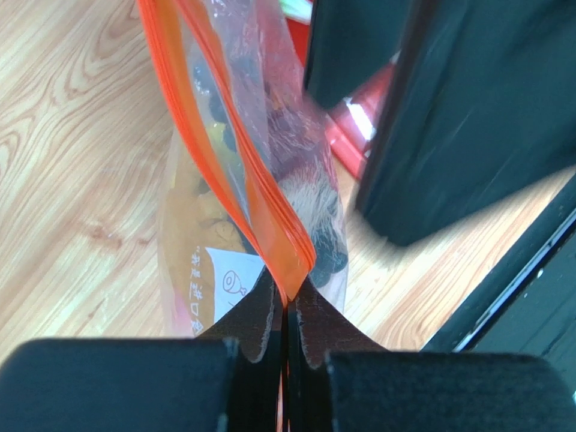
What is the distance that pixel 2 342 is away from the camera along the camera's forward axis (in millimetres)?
315

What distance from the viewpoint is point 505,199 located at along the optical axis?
63 mm

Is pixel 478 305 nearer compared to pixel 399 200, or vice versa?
pixel 399 200

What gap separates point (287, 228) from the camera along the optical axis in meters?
0.114

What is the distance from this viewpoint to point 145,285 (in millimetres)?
324

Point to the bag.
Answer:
[210,261]

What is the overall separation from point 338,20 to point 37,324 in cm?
33.8

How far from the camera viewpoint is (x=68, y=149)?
0.304 metres

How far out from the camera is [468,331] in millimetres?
378

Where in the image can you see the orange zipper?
(206, 135)

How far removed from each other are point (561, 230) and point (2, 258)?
49.5 centimetres

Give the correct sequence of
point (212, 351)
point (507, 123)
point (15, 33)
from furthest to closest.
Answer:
point (15, 33) → point (507, 123) → point (212, 351)

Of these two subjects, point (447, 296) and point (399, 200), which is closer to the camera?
point (399, 200)

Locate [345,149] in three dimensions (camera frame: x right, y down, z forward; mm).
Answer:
(45, -52, 307)

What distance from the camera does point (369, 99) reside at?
30.1 cm

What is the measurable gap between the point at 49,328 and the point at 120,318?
58 millimetres

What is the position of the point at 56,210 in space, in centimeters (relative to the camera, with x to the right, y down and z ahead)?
(-18.5, -0.4, 30.8)

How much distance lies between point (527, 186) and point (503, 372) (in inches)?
1.63

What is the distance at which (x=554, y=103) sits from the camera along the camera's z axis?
0.054 meters
